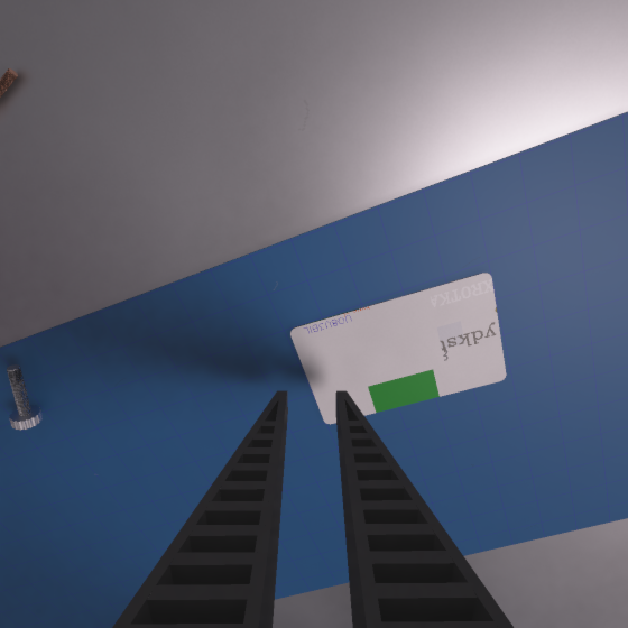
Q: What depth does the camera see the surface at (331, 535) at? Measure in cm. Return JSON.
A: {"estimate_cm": 22.2}
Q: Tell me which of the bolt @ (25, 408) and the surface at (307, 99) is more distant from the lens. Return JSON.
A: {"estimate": "bolt @ (25, 408)"}
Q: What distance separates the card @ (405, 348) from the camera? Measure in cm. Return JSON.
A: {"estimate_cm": 17.2}
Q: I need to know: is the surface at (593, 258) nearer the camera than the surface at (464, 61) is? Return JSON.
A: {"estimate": false}
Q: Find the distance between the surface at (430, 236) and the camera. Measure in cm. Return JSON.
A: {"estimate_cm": 15.3}
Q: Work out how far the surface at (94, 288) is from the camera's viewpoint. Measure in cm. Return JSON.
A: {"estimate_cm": 16.3}
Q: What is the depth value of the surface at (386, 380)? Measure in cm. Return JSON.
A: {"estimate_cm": 17.9}
